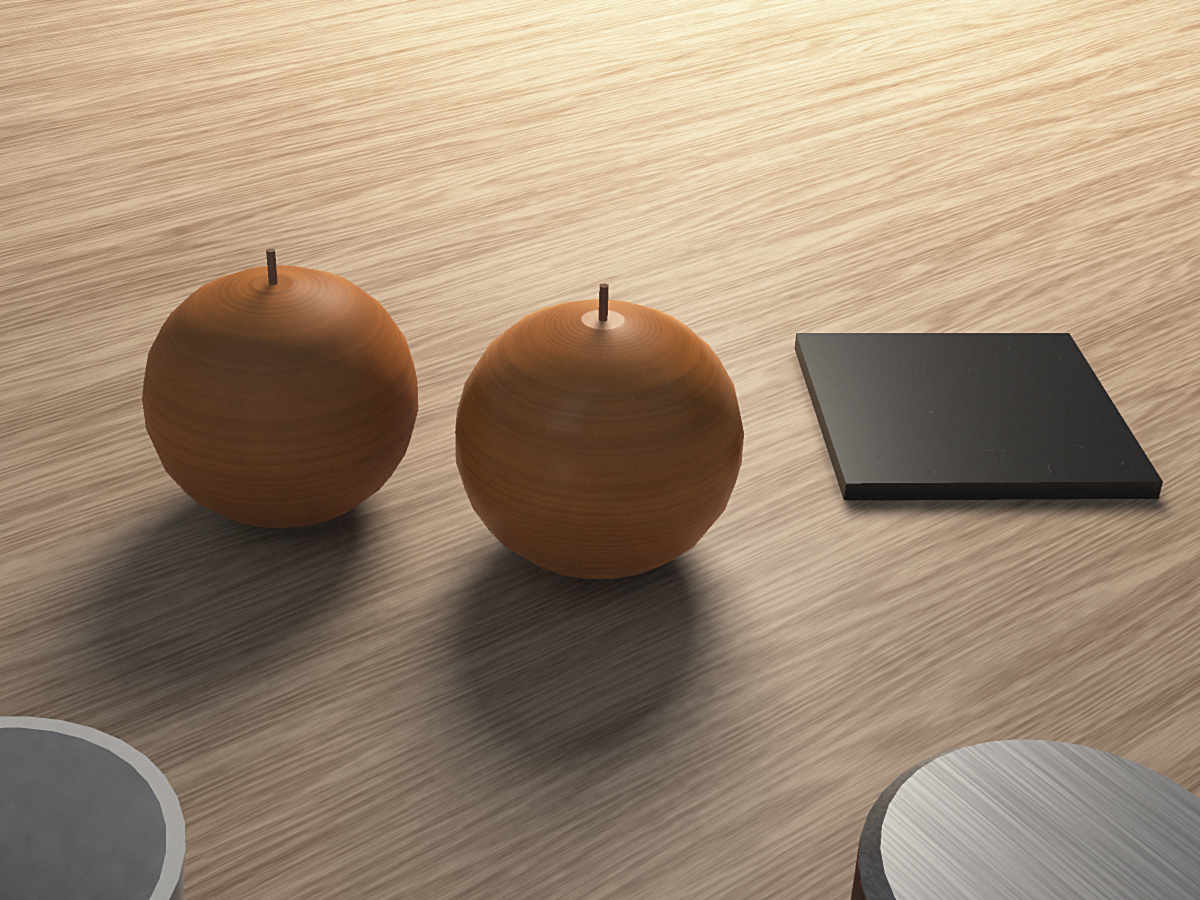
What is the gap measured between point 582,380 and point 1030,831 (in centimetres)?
16.2

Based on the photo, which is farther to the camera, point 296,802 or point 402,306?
point 402,306

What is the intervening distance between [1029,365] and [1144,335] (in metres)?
0.064

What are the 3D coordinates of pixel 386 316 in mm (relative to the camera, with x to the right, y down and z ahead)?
(-62, -39, 484)

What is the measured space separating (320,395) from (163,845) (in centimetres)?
19.5

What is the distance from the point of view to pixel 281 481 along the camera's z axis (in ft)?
1.508

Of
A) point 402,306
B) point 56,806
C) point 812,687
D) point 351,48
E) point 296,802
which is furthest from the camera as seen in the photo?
point 351,48

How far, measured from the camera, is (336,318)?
465 mm

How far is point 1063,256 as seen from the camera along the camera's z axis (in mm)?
677

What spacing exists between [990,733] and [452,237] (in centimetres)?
33.5

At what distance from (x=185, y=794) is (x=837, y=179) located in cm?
44.5

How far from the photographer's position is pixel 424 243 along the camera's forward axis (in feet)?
2.198

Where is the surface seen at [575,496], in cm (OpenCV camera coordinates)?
(-0.6, 1.2, 43.6)

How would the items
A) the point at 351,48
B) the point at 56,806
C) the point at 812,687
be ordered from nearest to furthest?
1. the point at 56,806
2. the point at 812,687
3. the point at 351,48

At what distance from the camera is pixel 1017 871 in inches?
13.31

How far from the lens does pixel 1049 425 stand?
0.548 m

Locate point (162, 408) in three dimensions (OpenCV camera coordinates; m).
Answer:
(-0.121, -0.011, 0.463)

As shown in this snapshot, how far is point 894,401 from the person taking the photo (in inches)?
21.99

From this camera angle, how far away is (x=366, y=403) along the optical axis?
463mm

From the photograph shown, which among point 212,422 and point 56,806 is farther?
point 212,422

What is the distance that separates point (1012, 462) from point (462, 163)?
0.316 meters

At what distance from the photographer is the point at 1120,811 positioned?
354 millimetres

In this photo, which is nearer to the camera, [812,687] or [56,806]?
[56,806]
